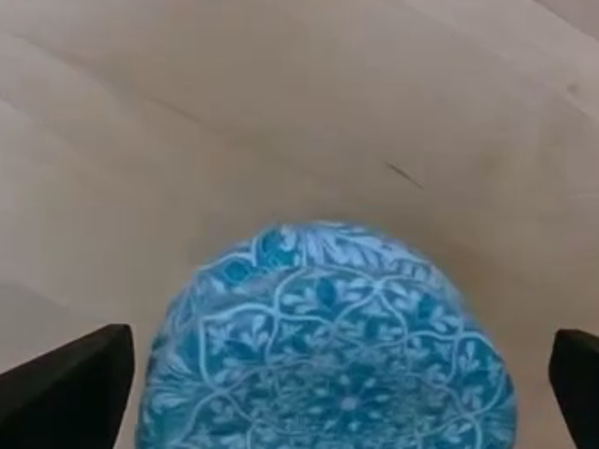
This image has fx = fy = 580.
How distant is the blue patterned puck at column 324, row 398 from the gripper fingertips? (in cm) About 2.3 cm
